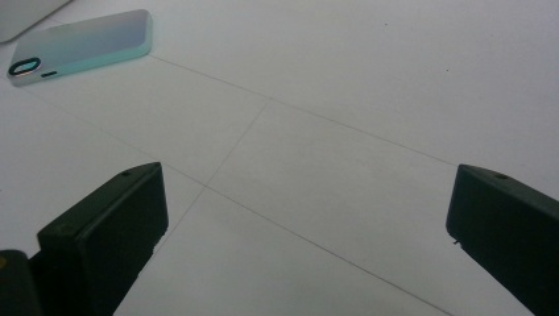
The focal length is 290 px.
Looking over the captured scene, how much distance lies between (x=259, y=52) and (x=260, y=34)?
0.086 feet

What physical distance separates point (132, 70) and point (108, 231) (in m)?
0.27

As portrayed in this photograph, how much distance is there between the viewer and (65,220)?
60mm

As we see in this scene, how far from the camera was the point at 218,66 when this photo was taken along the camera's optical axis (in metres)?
0.27

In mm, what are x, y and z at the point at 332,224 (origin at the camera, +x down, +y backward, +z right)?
(42, -182, 35)

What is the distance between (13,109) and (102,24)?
127 millimetres

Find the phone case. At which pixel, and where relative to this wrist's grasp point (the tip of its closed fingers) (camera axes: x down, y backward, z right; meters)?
(82, 42), offset (-0.132, -0.190, -0.218)

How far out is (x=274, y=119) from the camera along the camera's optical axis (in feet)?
0.76

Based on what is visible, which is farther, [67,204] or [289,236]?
[67,204]

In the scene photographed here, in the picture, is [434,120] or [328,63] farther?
[328,63]

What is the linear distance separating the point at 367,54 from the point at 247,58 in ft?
0.36

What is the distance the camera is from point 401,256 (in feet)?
0.55

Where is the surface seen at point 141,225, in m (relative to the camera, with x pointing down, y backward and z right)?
(0.018, -0.077, -0.037)

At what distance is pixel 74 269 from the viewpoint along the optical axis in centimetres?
5.7

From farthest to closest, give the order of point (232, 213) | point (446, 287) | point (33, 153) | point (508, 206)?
point (33, 153), point (232, 213), point (446, 287), point (508, 206)

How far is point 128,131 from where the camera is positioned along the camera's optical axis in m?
0.24

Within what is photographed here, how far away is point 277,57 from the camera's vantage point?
0.27 metres

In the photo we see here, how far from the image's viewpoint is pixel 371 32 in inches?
10.66
